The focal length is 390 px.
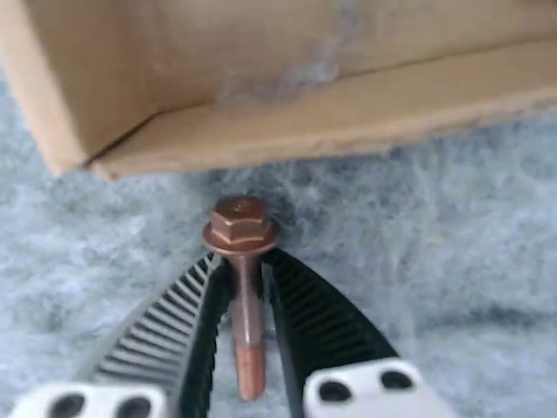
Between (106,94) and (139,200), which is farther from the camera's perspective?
(139,200)

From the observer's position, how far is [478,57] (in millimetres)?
93

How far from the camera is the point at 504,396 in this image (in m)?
0.147

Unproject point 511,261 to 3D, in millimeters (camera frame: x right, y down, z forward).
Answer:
(72, 15, 122)

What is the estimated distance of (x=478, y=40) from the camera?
9.4cm

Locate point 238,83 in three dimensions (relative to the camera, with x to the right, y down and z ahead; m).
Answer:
(-0.010, -0.032, 0.098)

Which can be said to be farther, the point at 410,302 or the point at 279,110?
the point at 410,302

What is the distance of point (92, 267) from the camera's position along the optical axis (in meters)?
0.126

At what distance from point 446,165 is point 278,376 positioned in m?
0.096

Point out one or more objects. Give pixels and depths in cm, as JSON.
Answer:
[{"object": "copper bolt", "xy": [241, 225], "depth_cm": 10.3}]

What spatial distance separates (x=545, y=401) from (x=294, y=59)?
156mm

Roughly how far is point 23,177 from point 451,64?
0.118 m

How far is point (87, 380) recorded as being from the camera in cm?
7.6

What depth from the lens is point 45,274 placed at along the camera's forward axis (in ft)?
0.418

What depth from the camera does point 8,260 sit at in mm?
125

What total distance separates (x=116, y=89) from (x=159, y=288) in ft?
0.171

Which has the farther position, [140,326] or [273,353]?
[273,353]

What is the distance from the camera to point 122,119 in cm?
7.9
